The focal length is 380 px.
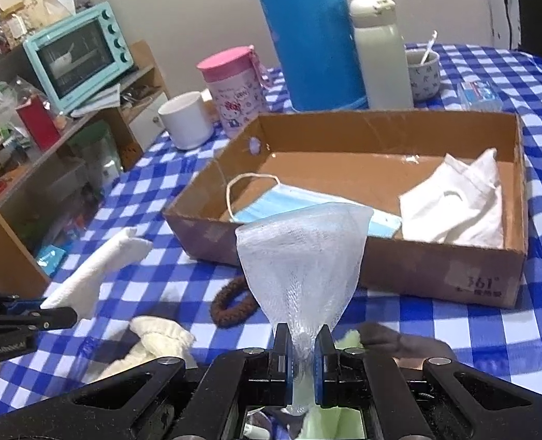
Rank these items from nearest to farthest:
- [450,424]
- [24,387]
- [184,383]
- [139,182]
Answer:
[450,424]
[184,383]
[24,387]
[139,182]

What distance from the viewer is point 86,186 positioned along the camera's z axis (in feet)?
4.214

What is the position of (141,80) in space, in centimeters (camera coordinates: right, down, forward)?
(-50.5, -53.8, 136.5)

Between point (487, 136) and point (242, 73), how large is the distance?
38.2cm

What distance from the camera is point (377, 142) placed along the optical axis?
464 mm

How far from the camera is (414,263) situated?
0.275 meters

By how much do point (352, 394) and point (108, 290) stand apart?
42.0 centimetres

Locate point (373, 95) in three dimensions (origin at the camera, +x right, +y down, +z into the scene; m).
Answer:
(0.146, -0.183, 0.530)

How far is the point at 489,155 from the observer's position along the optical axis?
0.312 metres

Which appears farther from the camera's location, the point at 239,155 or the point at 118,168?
the point at 118,168

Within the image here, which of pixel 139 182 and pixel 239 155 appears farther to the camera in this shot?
pixel 139 182

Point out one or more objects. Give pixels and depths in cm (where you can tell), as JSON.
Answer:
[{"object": "blue thermos", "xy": [308, 13], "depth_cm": 48.1}, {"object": "white gauze cloth", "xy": [303, 256]}, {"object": "towel", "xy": [101, 269], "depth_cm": 30.4}, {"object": "blue face mask", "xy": [302, 201]}, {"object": "box", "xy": [484, 282], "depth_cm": 25.4}]

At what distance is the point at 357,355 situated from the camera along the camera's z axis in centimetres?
9.2

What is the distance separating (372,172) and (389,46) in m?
0.183

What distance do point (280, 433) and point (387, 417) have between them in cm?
21.8

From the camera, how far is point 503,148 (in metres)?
0.380

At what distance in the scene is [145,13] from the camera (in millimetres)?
1259

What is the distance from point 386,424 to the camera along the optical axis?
2.32 inches
